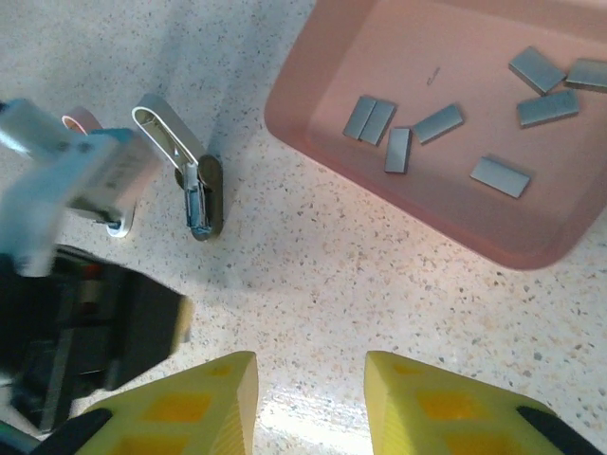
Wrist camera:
[INFO] tool tip to the salmon-pink tray located at 313,133 along axis: 7.7 in
[INFO] the stapler located at 185,172 distance (gripper tips): 9.0 in
[INFO] required vertical fingertip shift to the salmon-pink tray located at 313,133, wrist frame: up by 0.7 in
